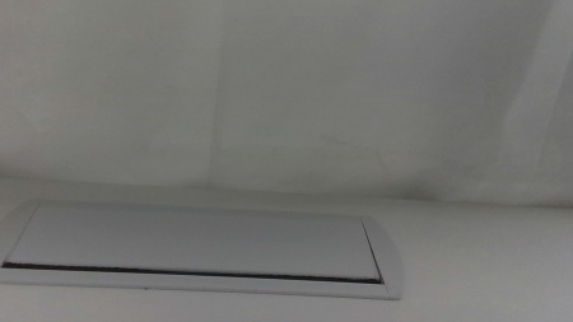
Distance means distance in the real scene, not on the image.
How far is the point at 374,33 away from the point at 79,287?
1.048ft

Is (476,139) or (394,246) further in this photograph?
(476,139)

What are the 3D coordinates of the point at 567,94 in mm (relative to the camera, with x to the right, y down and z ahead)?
(264, -62, 558)

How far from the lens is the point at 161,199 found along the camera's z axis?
0.546m

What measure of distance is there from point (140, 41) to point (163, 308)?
0.231 metres

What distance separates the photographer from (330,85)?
0.531 meters

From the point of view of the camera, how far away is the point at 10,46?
0.496 metres

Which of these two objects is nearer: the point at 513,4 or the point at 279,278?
the point at 279,278

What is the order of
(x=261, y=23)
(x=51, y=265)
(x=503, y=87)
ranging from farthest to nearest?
(x=503, y=87)
(x=261, y=23)
(x=51, y=265)

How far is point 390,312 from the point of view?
42.6 cm

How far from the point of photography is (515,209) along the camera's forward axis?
586 millimetres

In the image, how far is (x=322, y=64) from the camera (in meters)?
0.519

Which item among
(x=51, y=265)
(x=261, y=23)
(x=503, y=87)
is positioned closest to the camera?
(x=51, y=265)

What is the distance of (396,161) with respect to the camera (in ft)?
1.896

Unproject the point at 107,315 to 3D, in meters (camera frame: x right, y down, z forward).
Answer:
(-0.123, 0.106, 0.391)

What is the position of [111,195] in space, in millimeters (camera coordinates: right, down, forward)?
(-166, 33, 542)

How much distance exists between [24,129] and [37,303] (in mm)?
206

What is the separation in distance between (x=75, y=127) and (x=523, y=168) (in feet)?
1.452

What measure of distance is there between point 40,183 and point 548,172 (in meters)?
0.504

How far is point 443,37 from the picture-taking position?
51.6 cm

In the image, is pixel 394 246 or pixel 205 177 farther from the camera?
pixel 205 177

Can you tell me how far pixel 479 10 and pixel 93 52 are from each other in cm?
33.7

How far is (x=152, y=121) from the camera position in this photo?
53.6cm
